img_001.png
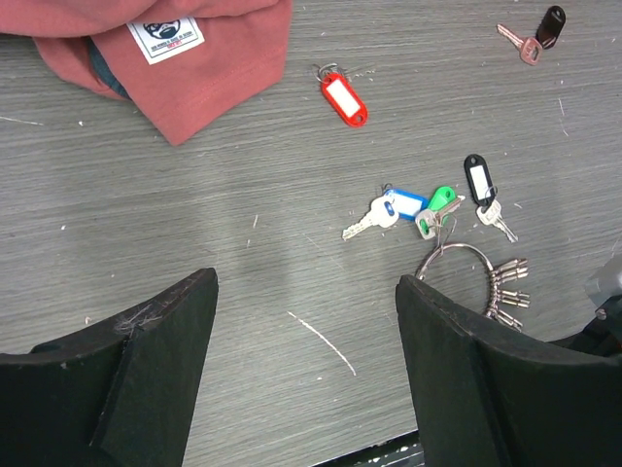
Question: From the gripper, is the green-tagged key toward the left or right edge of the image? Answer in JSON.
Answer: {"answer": "right"}

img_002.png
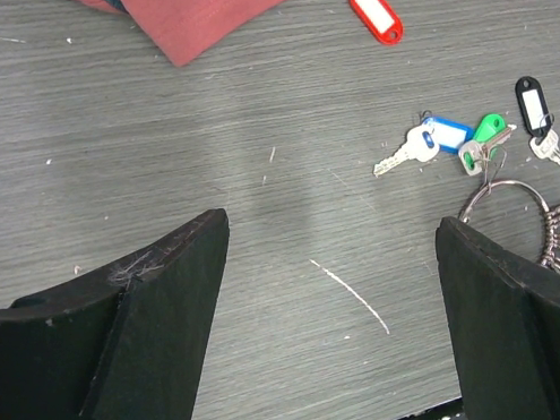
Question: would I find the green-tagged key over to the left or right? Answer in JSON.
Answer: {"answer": "right"}

